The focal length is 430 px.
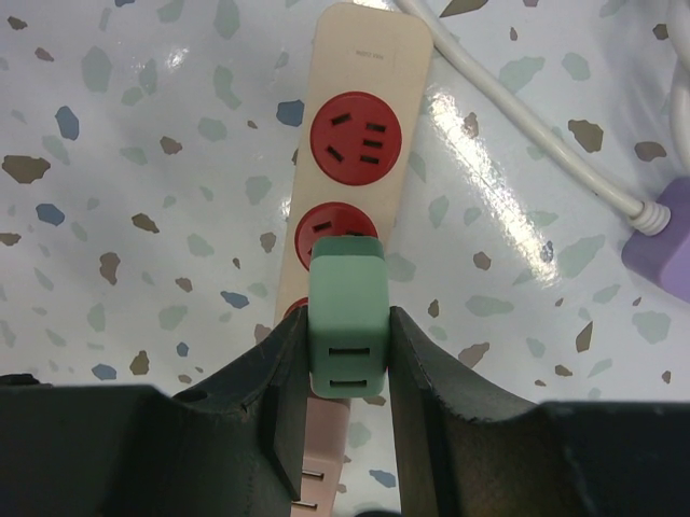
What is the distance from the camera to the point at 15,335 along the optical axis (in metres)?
0.256

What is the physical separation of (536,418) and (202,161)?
0.676 feet

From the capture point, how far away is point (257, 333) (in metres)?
0.240

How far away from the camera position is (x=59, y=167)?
21.6 cm

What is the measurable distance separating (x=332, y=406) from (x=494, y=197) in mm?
124

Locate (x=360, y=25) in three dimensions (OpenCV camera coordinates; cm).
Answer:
(0.3, -8.9, 15.7)

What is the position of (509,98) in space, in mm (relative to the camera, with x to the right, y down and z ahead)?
(68, -72, 183)

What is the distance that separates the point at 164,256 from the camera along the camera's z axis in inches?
9.00

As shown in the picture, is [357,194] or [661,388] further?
[661,388]

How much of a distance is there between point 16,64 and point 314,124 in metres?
0.154

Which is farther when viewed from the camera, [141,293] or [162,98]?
[141,293]

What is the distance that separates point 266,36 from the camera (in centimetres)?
18.7

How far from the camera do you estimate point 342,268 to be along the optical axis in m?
0.142

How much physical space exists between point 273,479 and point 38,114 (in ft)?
0.734

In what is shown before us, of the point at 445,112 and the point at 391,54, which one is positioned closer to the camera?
the point at 391,54

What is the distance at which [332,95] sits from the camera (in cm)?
16.6

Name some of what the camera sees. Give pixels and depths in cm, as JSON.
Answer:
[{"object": "green plug", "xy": [346, 281], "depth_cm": 13.8}, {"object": "end socket", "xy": [357, 141], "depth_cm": 16.9}]

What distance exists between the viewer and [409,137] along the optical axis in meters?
0.169
